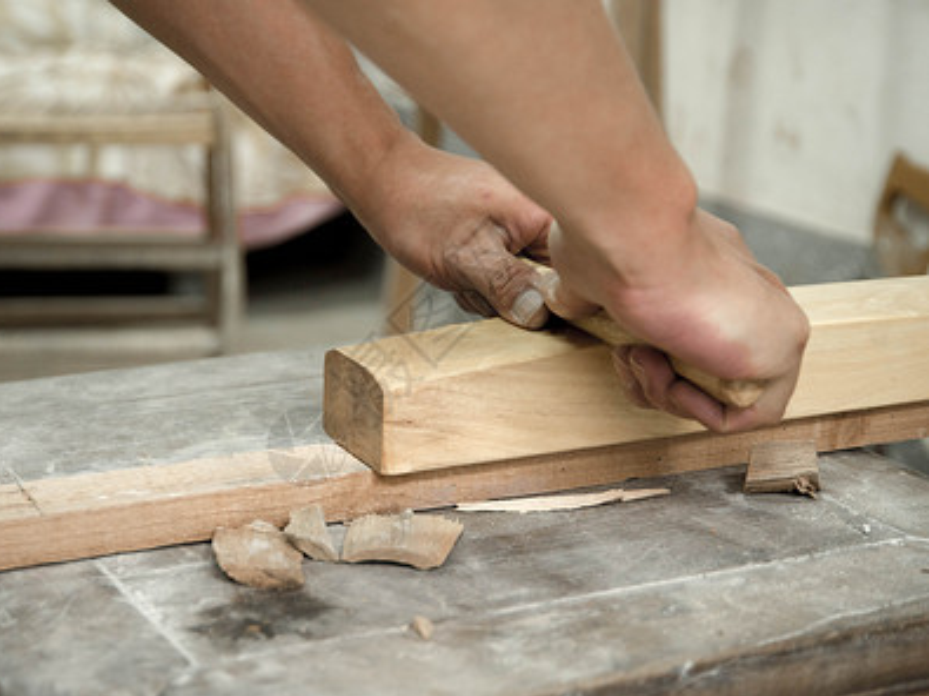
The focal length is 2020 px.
I need the width of the chair leg at 224,238. Tell me briefly. -> Just about 0.03 meters.
Is the wood block at 784,466's width bigger than 0.049 meters? (yes/no) -> no
Could you work out the distance between the wood block at 784,466 and the chair leg at 224,238? Tell me briefly. -> 1.17 meters
